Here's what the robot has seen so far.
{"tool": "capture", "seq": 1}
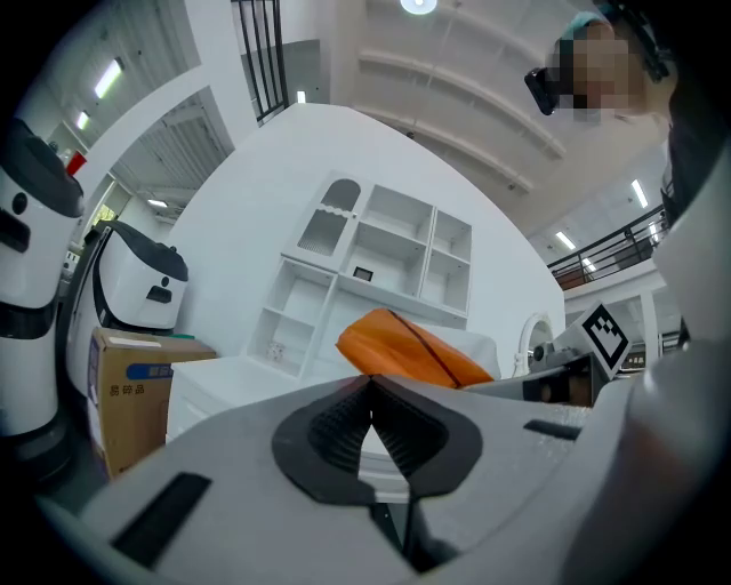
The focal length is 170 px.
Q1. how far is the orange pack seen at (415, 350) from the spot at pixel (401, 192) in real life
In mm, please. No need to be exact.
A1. 1077 millimetres.

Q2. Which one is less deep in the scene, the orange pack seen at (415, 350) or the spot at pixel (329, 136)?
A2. The orange pack seen at (415, 350).

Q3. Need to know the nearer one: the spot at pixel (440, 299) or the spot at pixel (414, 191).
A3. The spot at pixel (440, 299).

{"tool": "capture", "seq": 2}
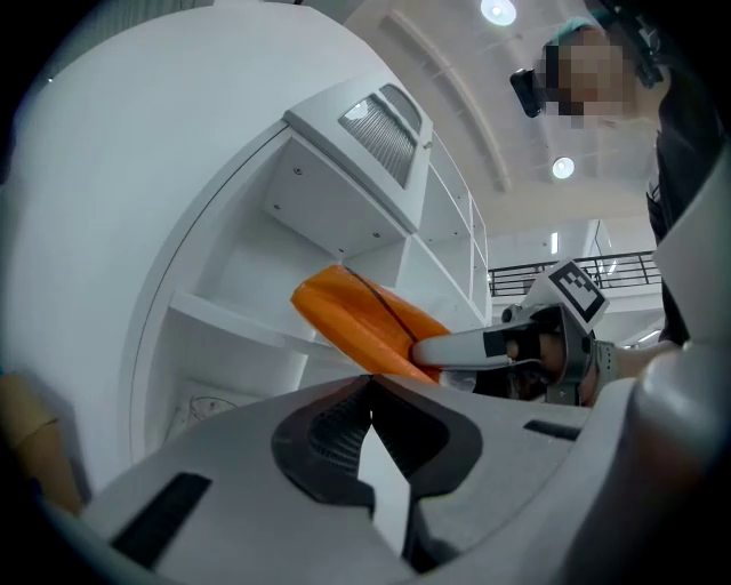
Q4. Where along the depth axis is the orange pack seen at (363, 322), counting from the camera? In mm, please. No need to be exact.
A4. 153 millimetres.

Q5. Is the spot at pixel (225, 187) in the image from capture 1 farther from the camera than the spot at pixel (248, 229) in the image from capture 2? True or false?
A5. True.

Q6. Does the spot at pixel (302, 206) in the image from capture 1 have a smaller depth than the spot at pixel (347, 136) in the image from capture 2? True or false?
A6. False.

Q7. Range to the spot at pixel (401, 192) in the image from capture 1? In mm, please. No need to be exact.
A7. 978 millimetres.

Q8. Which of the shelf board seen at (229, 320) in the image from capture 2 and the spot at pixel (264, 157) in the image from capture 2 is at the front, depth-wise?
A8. The shelf board seen at (229, 320) in the image from capture 2.

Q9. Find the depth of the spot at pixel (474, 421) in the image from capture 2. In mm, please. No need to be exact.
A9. 46 millimetres.

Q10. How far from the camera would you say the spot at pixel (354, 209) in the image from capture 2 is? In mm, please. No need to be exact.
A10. 291 millimetres.

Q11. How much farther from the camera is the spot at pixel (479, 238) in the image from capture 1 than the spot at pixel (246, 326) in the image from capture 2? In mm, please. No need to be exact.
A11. 1081 millimetres.

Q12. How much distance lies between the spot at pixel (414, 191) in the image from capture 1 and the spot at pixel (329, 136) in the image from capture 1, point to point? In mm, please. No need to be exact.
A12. 1082 millimetres.

